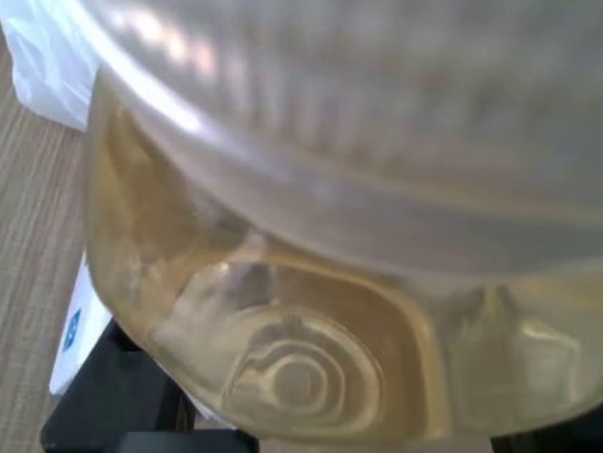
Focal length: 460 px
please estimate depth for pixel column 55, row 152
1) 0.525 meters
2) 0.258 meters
2
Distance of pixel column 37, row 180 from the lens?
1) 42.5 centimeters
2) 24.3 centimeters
2
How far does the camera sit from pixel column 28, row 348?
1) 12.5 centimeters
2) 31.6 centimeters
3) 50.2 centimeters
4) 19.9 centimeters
4
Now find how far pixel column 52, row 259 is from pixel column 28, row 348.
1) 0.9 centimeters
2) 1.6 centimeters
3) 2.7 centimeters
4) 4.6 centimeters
4
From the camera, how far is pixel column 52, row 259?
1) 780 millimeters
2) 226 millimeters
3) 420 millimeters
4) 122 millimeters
2
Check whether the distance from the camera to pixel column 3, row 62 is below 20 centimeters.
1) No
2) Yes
1
